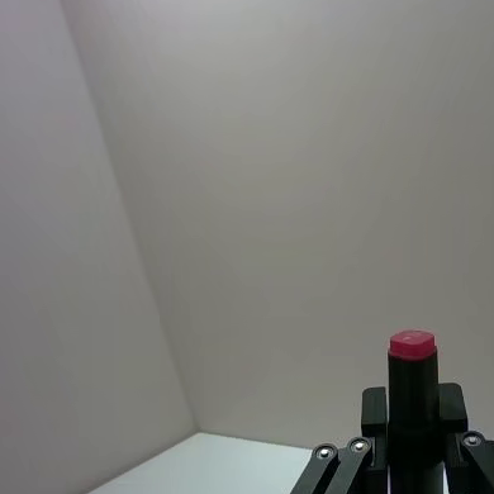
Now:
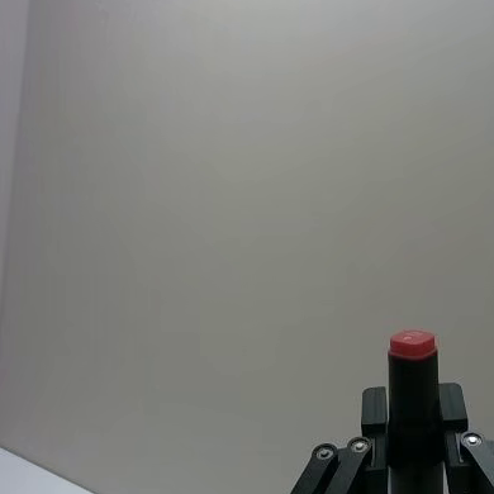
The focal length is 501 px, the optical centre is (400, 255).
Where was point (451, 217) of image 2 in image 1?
[458, 121]
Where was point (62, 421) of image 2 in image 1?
[237, 400]
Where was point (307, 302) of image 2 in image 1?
[373, 239]
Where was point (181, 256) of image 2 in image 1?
[269, 241]
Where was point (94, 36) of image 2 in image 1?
[138, 94]
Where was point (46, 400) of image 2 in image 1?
[221, 390]
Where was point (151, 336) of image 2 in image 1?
[272, 313]
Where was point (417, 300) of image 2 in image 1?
[456, 203]
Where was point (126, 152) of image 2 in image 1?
[197, 177]
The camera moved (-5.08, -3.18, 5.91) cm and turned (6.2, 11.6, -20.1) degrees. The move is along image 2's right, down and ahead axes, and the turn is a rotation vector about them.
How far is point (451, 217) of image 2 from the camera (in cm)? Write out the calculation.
Same point in image 1: (458, 121)
Lens distortion: small
Without the rotation = (458, 121) rotated by (-6.2, -11.6, 20.1) degrees = (390, 188)
Shift in x = 390 - 451 = -61 px
Pixels from centre = 390 - 400 = -10 px
Depth = (focal length · move right - pixels from centre · move ahead) / shift = (501 · (-5.08) - (-10) · 5.91) / (-61) = (-2545.08 - (-59.1)) / (-61) = -2485.98 / (-61) = 40.8 cm
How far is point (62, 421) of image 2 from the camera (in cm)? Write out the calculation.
Same point in image 1: (237, 400)
Lens distortion: small
Without the rotation = (237, 400) rotated by (-6.2, -11.6, 20.1) degrees = (51, 384)
Shift in y = 384 - 421 = -37 px
Pixels from centre = 384 - 255 = 129 px
Depth = (focal length · move down - pixels from centre · move ahead) / shift = (501 · (-3.18) - 129 · 5.91) / (-37) = (-1593.18 - 762.39) / (-37) = -2355.57 / (-37) = 63.7 cm
